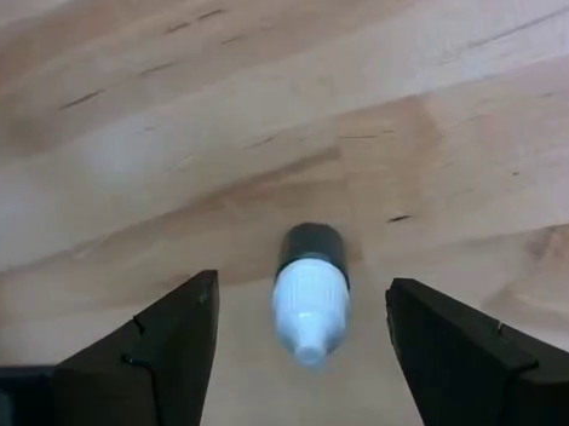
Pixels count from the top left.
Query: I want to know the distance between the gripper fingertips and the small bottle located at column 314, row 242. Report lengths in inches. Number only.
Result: 0.6
